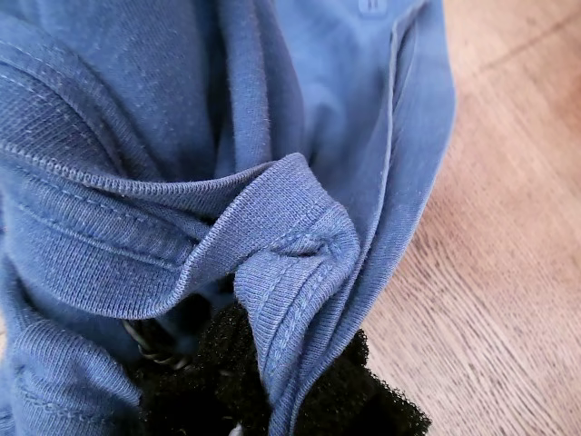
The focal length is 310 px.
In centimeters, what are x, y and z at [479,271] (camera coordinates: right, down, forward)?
(12.9, 3.9, 21.9)

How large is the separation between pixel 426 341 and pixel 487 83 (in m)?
0.212

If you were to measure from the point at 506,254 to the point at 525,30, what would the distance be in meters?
0.196

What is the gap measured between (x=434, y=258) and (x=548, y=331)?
0.084 metres

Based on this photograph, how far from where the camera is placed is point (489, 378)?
20.5 cm

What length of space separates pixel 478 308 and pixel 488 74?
0.622 feet

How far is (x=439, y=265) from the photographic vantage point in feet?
0.731

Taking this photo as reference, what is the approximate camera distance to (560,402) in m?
0.199

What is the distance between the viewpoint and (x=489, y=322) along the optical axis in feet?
0.693

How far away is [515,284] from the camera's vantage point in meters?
0.214

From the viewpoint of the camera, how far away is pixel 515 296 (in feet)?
0.696

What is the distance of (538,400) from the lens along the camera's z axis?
0.657 feet

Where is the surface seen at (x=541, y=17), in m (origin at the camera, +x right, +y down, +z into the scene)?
(0.213, -0.168, 0.268)

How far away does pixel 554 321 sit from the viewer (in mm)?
208

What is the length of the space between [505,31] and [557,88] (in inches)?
2.55

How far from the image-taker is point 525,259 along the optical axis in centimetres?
21.8

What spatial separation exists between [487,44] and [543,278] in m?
0.194

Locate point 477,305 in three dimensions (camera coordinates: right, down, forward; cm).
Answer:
(12.4, 6.2, 21.3)
